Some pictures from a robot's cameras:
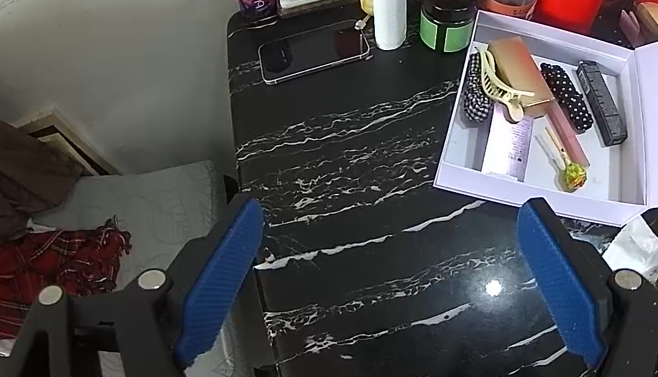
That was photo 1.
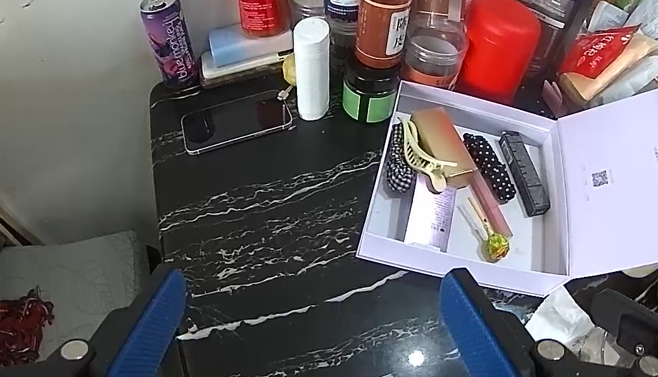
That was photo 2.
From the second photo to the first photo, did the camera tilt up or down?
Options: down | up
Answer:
down
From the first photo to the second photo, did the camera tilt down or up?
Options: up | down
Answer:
up
